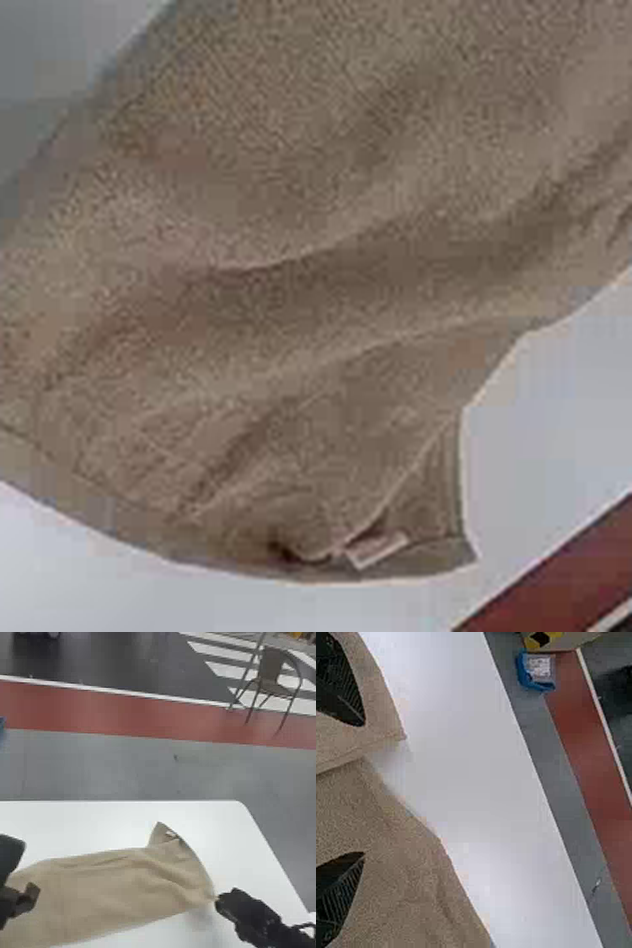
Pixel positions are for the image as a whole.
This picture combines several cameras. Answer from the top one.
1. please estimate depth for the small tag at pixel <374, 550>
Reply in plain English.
Looks like 371mm.
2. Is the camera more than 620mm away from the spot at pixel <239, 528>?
no
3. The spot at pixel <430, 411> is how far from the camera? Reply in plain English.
I'd estimate 354mm.
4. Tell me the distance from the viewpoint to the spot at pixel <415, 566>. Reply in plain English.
Maybe 387mm.
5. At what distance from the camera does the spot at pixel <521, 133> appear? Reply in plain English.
I'd say 309mm.
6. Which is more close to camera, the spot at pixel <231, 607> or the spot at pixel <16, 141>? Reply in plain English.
The spot at pixel <16, 141>, it seems.
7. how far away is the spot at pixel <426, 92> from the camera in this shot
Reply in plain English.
I'd estimate 292mm.
